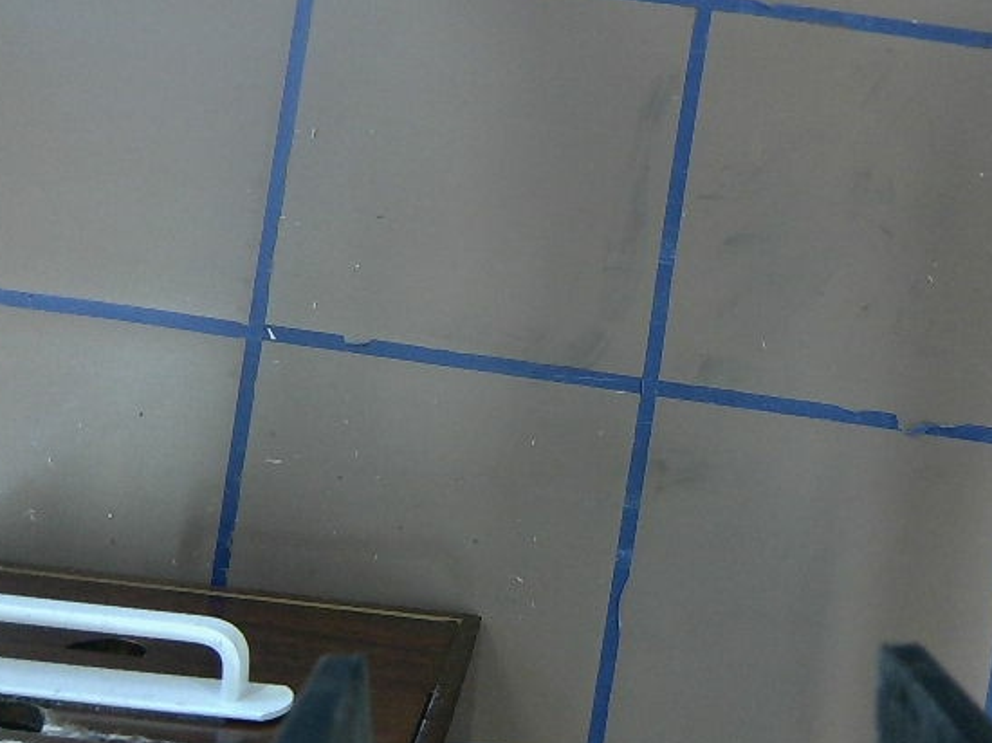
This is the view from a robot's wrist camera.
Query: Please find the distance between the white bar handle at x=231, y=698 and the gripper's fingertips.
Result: ~249 millimeters
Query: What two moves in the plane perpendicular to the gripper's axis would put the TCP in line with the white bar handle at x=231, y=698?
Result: left 147 millimeters / down 100 millimeters
